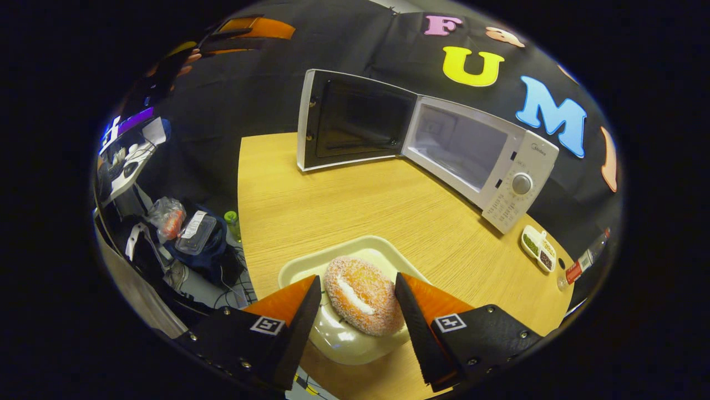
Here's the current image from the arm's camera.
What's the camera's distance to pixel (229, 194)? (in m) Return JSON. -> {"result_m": 0.973}
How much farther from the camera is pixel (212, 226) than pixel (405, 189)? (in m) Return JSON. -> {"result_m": 0.138}
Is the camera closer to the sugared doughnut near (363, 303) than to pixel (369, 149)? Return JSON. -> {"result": true}
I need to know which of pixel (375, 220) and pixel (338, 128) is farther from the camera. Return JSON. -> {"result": "pixel (338, 128)"}
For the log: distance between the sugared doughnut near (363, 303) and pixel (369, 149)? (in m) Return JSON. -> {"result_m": 0.390}
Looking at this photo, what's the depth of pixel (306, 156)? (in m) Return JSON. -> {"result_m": 0.336}
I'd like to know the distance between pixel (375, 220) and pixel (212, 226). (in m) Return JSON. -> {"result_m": 0.649}
